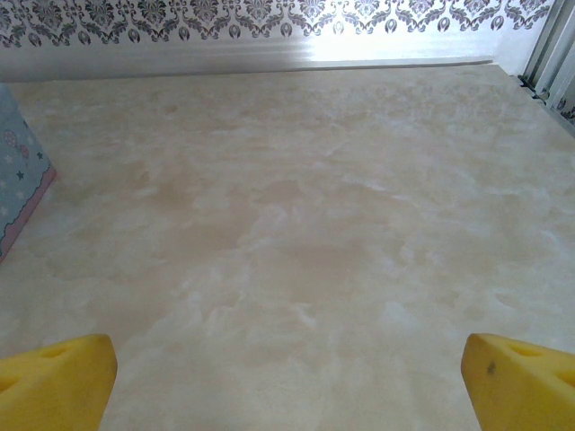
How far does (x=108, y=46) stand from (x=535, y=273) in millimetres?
480

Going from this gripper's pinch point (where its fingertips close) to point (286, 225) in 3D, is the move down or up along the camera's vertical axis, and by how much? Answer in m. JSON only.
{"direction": "up", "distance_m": 0.031}

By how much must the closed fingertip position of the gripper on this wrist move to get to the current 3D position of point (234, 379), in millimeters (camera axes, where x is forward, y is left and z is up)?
(77, 26, -42)

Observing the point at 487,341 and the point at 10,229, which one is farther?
the point at 10,229

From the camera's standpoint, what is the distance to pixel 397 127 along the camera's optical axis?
0.33m

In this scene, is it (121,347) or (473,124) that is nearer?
(121,347)

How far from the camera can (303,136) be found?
32.1 centimetres

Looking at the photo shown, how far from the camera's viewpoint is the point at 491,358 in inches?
3.25

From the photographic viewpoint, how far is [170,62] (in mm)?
428

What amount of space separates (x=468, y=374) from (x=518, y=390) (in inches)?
0.77

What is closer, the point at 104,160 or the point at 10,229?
the point at 10,229

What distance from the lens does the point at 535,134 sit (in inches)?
12.17

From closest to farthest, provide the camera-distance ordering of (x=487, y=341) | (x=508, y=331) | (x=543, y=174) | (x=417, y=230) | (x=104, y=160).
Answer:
1. (x=487, y=341)
2. (x=508, y=331)
3. (x=417, y=230)
4. (x=543, y=174)
5. (x=104, y=160)

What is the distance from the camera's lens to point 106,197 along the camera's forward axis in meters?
0.27

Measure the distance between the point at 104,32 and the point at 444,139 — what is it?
15.42 inches

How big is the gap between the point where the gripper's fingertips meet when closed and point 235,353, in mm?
97

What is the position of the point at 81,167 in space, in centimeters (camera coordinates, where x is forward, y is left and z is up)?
(30.0, 17.6, 4.4)

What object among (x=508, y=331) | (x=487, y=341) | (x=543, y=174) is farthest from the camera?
(x=543, y=174)

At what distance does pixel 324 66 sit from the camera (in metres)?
0.43

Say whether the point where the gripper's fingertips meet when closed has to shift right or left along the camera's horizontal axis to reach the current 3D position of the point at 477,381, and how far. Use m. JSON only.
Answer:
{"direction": "right", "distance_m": 0.048}

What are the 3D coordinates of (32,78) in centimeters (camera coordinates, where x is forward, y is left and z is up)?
(44.1, 32.2, 17.8)

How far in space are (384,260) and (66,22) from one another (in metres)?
0.44

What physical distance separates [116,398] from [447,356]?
0.533 feet

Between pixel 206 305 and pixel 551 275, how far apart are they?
0.662ft

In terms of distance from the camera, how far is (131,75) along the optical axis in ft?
1.44

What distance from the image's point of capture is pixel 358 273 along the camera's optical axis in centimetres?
21.2

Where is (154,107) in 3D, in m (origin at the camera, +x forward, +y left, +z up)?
(0.370, 0.141, 0.118)
